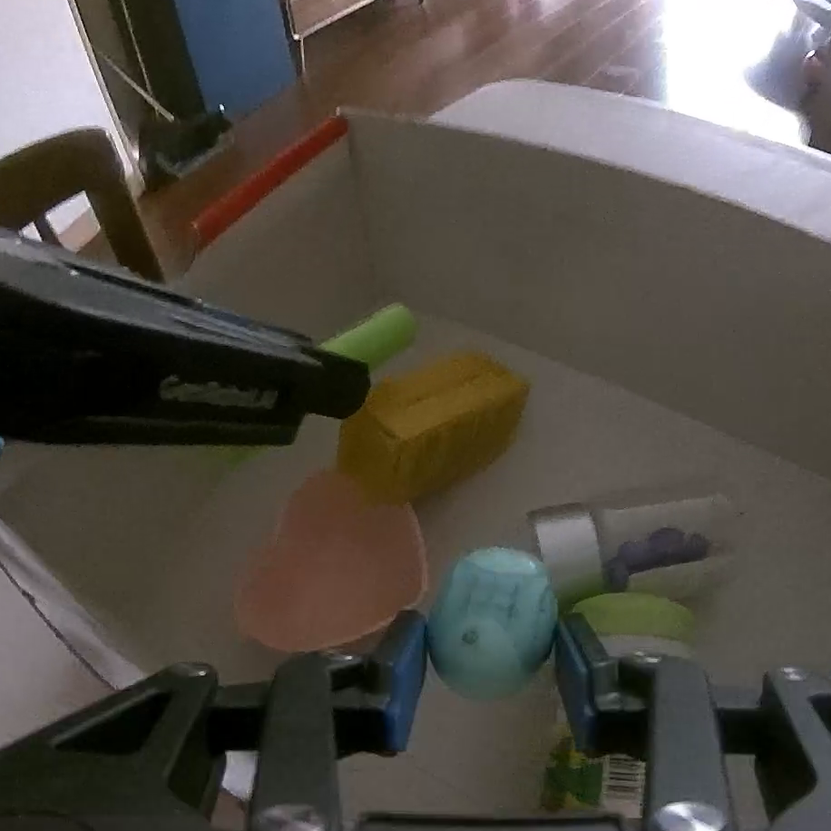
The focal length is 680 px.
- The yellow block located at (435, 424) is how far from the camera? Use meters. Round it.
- about 0.23 m
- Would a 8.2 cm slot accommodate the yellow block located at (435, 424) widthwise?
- yes
